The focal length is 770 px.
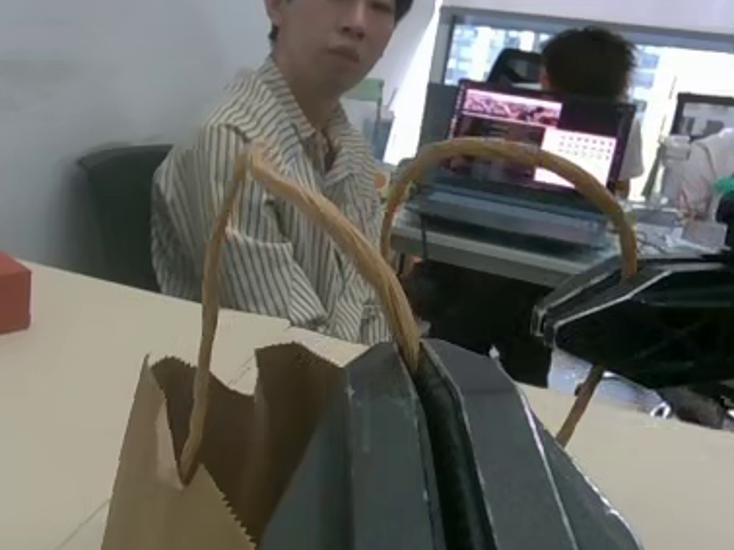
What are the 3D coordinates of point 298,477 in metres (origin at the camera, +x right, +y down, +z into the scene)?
(-0.006, 0.019, 0.069)

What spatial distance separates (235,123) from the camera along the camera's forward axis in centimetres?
98.6

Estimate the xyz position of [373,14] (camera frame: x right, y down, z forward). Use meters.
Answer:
(0.007, -0.338, 1.011)

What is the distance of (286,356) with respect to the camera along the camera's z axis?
192 millimetres

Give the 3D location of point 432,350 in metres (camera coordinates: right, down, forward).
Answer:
(0.007, 0.009, 0.088)

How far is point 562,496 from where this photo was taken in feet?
0.219

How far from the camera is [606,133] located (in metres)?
1.305

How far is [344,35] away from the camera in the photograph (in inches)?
39.20

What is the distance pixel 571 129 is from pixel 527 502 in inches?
52.00

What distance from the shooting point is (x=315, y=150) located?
1050 mm

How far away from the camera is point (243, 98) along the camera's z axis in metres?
1.020

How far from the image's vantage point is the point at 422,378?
0.276 feet

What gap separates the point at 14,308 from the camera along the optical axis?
2.156ft
